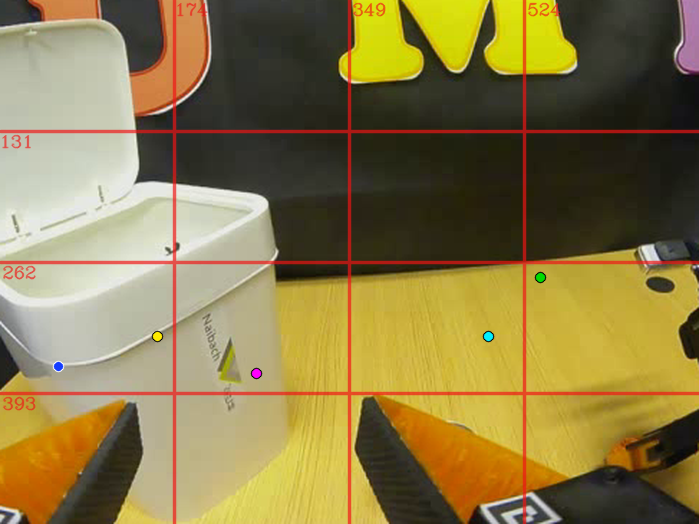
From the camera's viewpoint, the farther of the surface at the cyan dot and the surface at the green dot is the surface at the green dot.
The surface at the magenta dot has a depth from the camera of 13 in.
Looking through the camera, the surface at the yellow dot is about 10 in away.
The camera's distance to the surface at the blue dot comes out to 8 in.
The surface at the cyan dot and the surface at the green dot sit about 7 in from each other.
